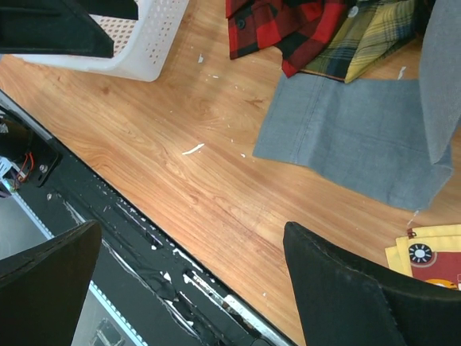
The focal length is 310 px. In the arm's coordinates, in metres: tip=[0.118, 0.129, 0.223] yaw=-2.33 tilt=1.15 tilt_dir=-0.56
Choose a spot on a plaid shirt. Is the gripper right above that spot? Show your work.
Plaid shirt: at (299, 27)
Where the gripper would land: (278, 250)
Gap right in the picture ≈ 0.044 m
Gap up in the picture ≈ 0.265 m
Picture right, in the arm's axes = (cos(yaw), sin(yaw)) = (cos(-2.33), sin(-2.33)) = (-0.688, -0.725)
Picture up, in the arm's axes = (-sin(yaw), cos(yaw)) = (0.725, -0.688)
Move = gap right · picture right + gap up · picture up = 0.044 · (-0.688, -0.725) + 0.265 · (0.725, -0.688) = (0.162, -0.214) m
Goal = tip + move = (0.118, 0.129) + (0.162, -0.214) = (0.280, -0.085) m
Distance to move = √(0.162² + (-0.214)²) = 0.268 m
Lined up (within 0.02 m)? 0.268 ≥ 0.02, so no
